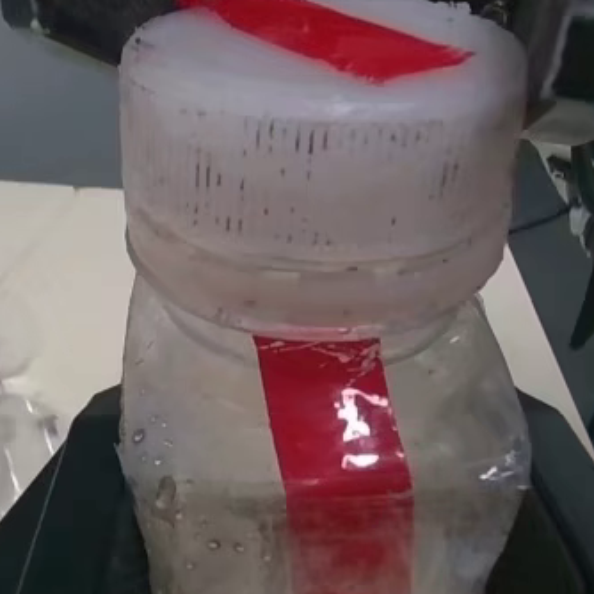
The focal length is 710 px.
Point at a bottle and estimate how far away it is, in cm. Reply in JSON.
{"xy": [324, 436], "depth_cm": 6.1}
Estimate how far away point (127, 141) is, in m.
0.062
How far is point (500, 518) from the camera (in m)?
0.064
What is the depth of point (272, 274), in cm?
5.9
